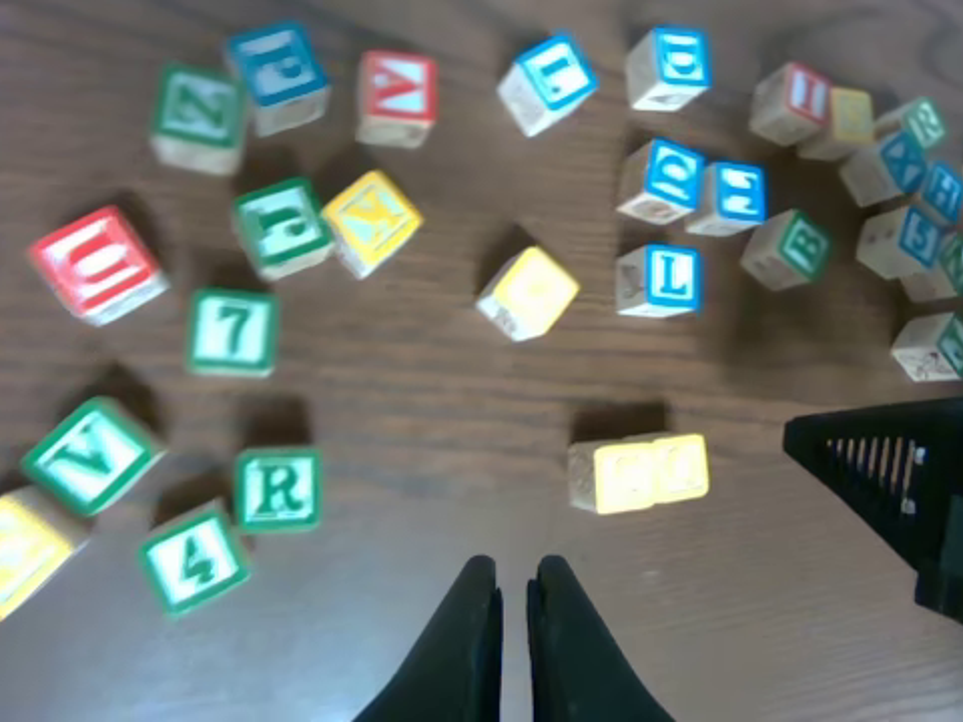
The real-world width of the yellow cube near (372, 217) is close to 3.5 centimetres.
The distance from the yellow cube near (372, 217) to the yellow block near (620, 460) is 15.4 centimetres.
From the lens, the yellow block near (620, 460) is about 30.1 centimetres away.
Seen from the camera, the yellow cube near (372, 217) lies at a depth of 27.0 centimetres.
